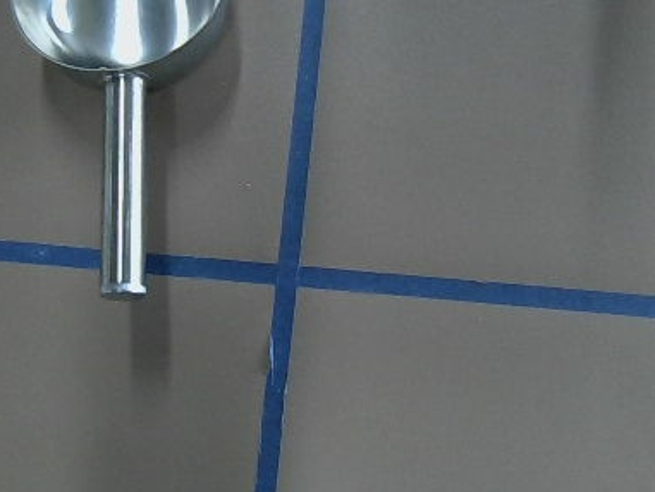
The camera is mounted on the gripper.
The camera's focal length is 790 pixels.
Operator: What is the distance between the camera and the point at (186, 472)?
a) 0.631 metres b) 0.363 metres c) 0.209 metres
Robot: b) 0.363 metres
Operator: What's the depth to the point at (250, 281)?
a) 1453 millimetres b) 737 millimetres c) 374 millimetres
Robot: c) 374 millimetres
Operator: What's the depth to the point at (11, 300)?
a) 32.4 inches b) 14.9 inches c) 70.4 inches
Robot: b) 14.9 inches
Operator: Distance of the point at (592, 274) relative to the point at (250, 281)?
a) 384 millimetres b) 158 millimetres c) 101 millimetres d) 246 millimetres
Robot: b) 158 millimetres
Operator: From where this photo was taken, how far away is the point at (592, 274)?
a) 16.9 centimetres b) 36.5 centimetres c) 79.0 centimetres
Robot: b) 36.5 centimetres
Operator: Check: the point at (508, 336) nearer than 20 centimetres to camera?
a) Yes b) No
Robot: b) No
